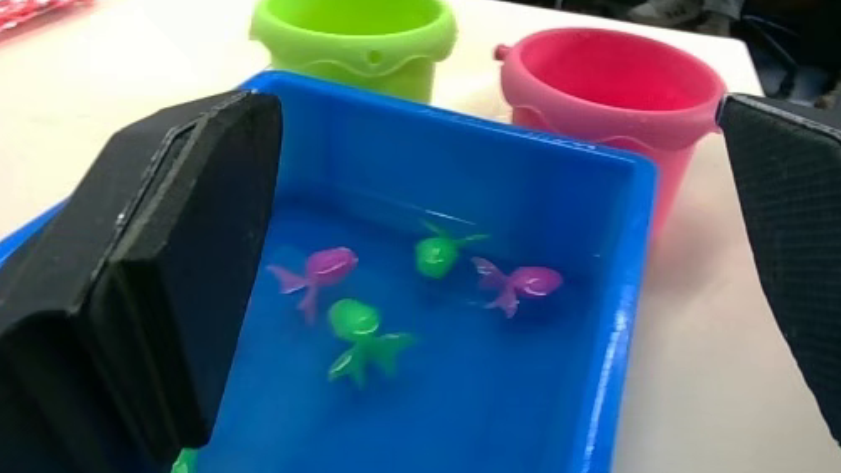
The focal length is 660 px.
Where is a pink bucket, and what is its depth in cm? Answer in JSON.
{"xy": [602, 86], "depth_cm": 40.3}
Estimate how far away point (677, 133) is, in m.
0.307
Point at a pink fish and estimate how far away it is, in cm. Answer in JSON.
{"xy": [329, 265], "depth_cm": 29.4}
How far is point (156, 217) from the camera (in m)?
0.061
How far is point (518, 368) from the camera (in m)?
0.267
